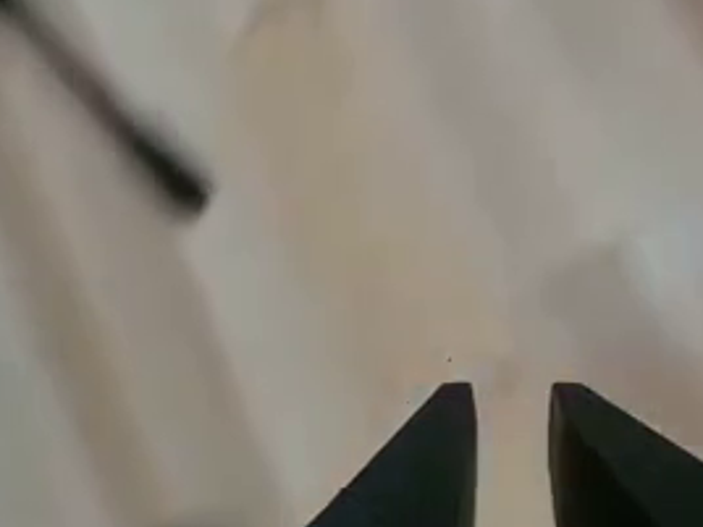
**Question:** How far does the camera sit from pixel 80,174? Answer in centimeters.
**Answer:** 32.5 cm, roughly.

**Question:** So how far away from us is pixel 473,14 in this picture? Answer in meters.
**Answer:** That's 0.258 m.

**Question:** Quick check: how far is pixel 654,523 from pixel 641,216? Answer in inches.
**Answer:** Straight line: 6.9 in.

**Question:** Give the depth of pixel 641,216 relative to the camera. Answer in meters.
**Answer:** I'd estimate 0.231 m.

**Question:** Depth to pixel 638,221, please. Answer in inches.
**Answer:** About 9.1 in.

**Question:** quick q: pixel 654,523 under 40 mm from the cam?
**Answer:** nope

